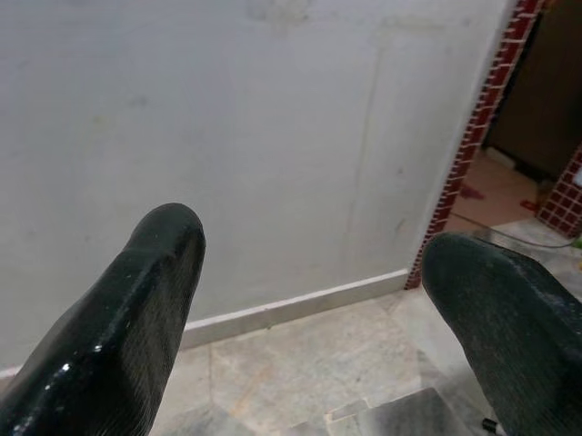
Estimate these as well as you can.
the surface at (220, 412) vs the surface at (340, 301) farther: The surface at (340, 301)
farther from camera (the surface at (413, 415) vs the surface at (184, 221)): The surface at (413, 415)
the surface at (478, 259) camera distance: 8.2cm
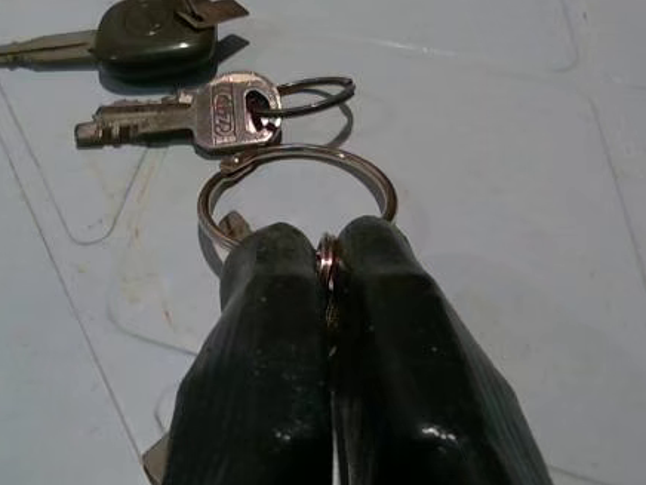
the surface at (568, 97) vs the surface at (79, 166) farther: The surface at (568, 97)
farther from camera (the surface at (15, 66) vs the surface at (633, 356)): The surface at (15, 66)
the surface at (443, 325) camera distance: 7.1cm
